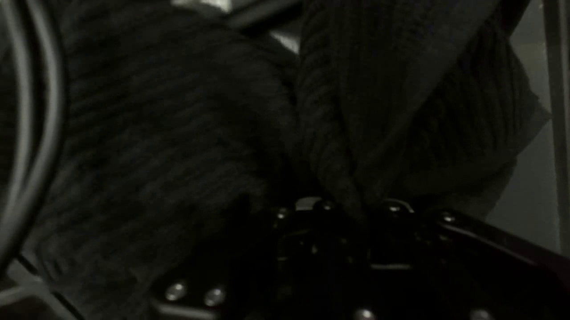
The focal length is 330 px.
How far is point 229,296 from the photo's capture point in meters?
0.086

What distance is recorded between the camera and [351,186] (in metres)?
0.126

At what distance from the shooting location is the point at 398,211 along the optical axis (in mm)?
125

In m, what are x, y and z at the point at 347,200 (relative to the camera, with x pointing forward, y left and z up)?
(0.126, -0.024, -0.016)

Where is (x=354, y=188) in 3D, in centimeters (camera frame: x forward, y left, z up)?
(12.6, -2.7, -1.1)

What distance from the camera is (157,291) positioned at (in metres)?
0.081

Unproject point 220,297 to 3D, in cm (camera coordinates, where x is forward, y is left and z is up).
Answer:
(8.5, 1.7, -3.6)

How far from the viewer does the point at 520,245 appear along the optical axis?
0.343 ft

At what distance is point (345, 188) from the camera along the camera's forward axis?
126mm

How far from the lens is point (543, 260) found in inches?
3.83

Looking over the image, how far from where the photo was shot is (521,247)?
0.103 meters

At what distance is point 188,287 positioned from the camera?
84 millimetres
